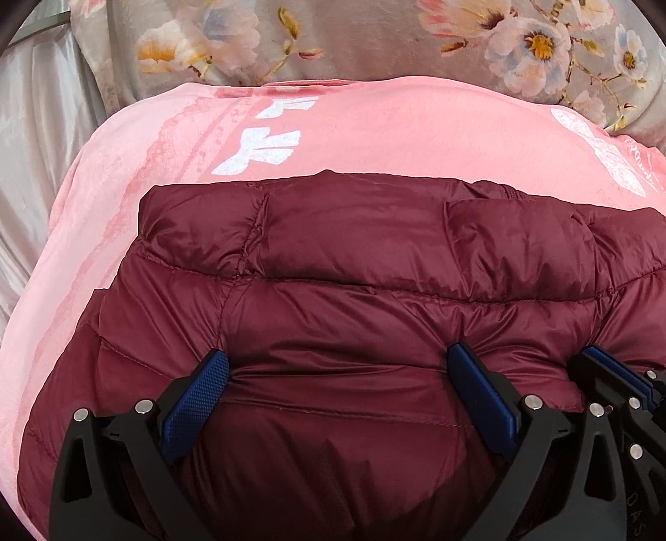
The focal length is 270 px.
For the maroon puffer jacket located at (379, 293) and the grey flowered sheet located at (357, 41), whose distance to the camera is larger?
the grey flowered sheet
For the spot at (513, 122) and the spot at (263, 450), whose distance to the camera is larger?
the spot at (513, 122)
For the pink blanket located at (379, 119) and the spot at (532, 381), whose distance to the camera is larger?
the pink blanket located at (379, 119)
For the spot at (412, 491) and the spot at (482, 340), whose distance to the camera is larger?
the spot at (482, 340)
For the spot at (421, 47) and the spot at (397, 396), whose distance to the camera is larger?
the spot at (421, 47)
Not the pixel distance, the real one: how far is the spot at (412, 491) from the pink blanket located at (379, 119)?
36.8 cm
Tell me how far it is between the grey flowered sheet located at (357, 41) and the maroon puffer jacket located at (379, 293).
45.3 cm
